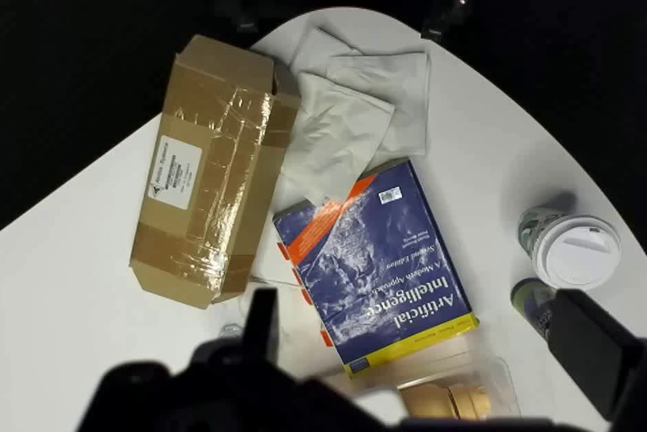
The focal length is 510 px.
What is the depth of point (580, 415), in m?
0.761
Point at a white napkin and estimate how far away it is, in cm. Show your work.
Position in the image: (343, 118)
Edges: (306, 198), (348, 87)
Size in the image = sqrt((348 - 306)^2 + (198 - 87)^2) = 119 px
Actual size ≈ 13.9 cm
Depth = focal length * actual size / size in the image = 510 * 13.9 / 119 = 59.6 cm
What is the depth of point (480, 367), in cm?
72.1
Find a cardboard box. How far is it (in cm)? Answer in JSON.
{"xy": [233, 90], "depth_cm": 55.8}
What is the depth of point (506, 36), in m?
1.329
